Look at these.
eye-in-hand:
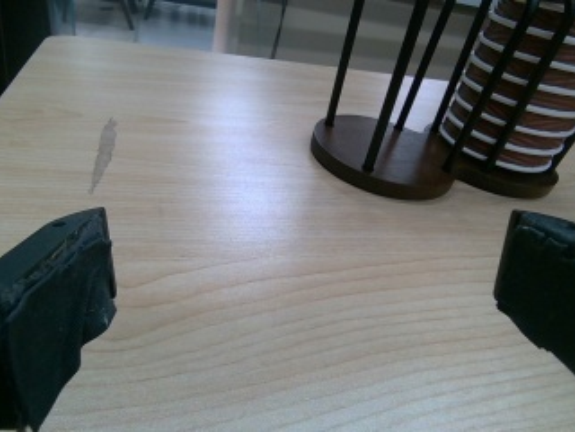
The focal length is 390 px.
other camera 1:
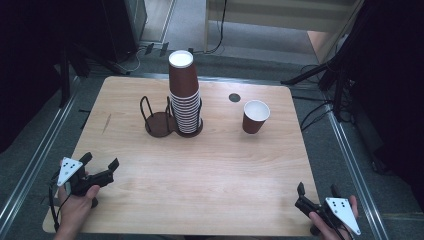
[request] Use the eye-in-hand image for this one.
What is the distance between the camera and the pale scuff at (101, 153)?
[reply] I'd say 0.231 metres.
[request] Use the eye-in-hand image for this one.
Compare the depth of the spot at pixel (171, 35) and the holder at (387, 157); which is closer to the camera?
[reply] Going with the holder at (387, 157).
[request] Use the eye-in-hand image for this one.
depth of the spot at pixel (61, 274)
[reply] Somewhere near 0.063 metres.
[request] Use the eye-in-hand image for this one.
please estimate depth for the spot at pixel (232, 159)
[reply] I'd say 0.258 metres.
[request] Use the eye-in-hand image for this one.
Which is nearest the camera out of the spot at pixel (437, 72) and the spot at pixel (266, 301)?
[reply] Should be the spot at pixel (266, 301).
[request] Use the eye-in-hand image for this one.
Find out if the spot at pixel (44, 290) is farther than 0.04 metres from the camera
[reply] Yes.
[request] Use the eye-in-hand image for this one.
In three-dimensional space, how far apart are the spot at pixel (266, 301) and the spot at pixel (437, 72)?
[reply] ~1.883 metres
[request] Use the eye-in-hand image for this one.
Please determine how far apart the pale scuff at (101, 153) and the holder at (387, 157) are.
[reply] Approximately 0.189 metres.
